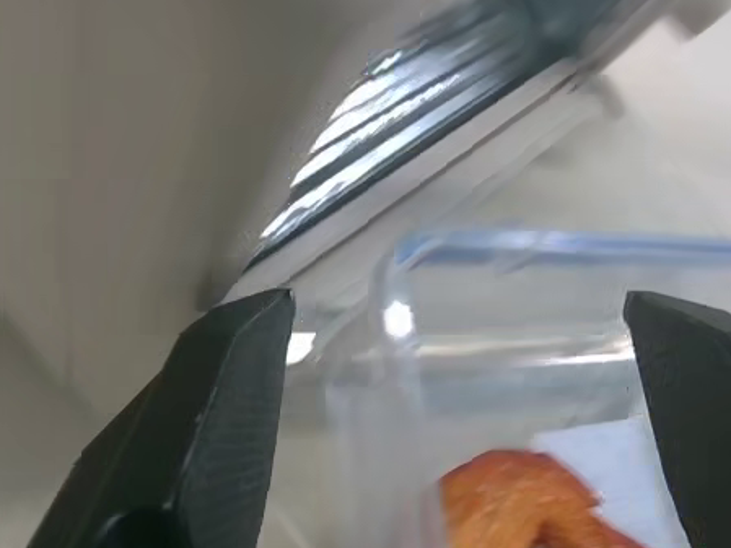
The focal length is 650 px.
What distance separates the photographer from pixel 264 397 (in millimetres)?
82

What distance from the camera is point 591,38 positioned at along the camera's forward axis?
27.4cm

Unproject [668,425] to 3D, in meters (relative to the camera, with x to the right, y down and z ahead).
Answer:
(0.041, 0.021, 0.083)

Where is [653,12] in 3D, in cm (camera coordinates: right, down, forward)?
(12.6, -11.5, 26.6)

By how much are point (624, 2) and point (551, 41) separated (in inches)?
1.52

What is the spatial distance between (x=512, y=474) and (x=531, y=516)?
1.3 cm

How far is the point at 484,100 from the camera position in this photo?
22.9 cm

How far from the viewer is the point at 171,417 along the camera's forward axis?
0.065 meters

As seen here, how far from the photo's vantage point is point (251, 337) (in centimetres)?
7.8

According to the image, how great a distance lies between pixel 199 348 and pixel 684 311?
6.2 centimetres

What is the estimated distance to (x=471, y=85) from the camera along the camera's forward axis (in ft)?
0.740

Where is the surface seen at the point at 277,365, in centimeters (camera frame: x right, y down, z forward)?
(-1.2, 1.2, 8.7)

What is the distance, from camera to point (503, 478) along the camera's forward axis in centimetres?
17.5

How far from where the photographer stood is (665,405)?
85 millimetres

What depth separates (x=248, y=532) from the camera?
2.93 inches

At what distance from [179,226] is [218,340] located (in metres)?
0.019

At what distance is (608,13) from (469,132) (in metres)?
0.110
